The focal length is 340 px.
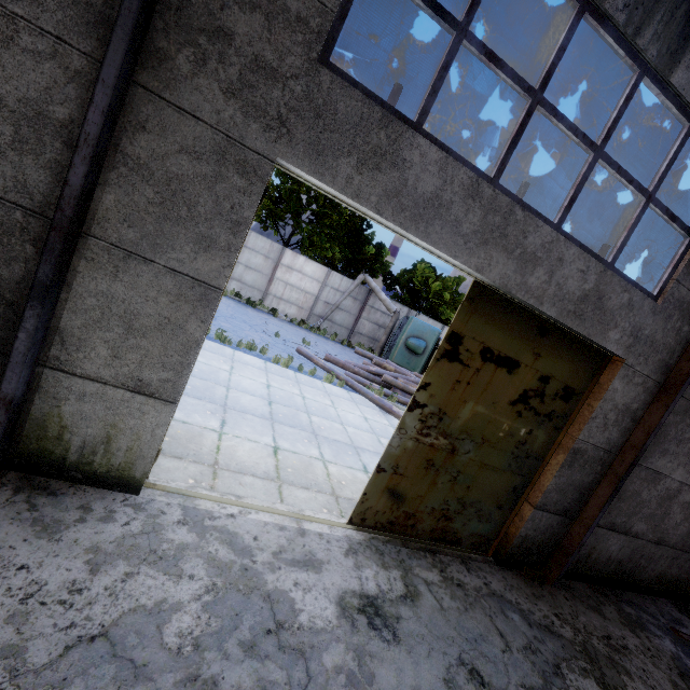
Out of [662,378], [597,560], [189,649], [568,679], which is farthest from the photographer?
[597,560]

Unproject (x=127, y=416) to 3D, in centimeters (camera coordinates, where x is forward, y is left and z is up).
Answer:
(360, 227, -75)

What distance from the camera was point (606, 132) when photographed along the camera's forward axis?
4.14m

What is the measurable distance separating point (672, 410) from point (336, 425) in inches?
248

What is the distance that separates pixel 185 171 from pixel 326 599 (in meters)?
4.51

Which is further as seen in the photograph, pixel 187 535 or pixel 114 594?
pixel 187 535

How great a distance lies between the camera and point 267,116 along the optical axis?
10.4ft

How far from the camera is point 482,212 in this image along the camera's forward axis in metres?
3.96

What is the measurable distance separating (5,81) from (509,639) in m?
7.61

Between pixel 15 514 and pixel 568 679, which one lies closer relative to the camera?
pixel 15 514

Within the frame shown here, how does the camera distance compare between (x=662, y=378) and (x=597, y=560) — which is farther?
(x=597, y=560)

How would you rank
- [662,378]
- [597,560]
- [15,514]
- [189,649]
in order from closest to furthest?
1. [189,649]
2. [15,514]
3. [662,378]
4. [597,560]

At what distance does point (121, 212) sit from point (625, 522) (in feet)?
29.6

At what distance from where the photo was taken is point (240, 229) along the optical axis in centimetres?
338

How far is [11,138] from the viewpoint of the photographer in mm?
2775

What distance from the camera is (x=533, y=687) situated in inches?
151

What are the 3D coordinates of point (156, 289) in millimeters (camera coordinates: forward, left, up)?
(3340, 1821, 538)

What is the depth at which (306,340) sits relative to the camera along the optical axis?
17078mm

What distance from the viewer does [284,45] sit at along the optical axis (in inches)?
120

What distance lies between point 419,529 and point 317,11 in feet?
21.2

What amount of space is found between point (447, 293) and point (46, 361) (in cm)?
2414

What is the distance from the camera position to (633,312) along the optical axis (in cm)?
496

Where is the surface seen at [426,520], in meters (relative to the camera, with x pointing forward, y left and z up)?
(5.37, -1.27, -2.73)
